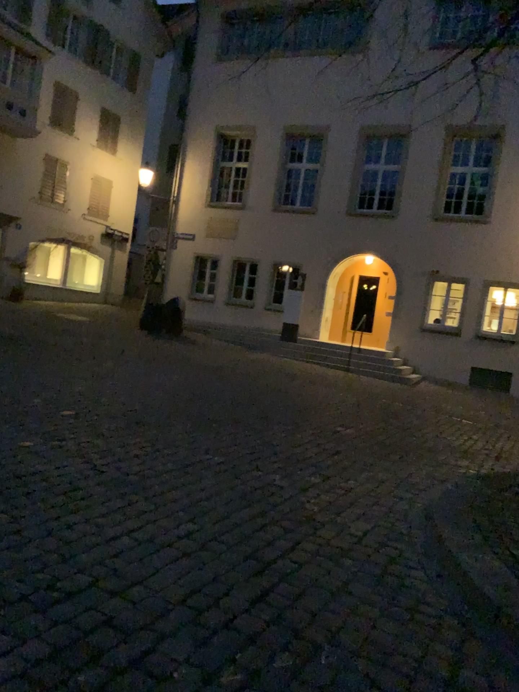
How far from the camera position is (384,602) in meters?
2.74

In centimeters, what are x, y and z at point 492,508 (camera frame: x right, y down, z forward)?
(165, 120, 406)

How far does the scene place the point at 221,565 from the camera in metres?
2.88

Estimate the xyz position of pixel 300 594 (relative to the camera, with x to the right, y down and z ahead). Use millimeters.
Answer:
(196, 1207, 2705)

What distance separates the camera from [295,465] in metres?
4.98

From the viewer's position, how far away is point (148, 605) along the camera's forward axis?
2.40 meters

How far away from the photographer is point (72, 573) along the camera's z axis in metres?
2.56

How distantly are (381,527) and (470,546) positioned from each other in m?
0.56

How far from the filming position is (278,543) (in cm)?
327

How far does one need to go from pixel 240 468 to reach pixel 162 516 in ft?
4.39

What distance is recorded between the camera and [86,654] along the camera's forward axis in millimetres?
2033

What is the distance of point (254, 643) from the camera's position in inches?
89.5

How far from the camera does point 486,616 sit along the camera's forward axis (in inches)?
106

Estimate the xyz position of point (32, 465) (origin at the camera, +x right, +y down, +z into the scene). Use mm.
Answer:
(-1507, 843, 3828)
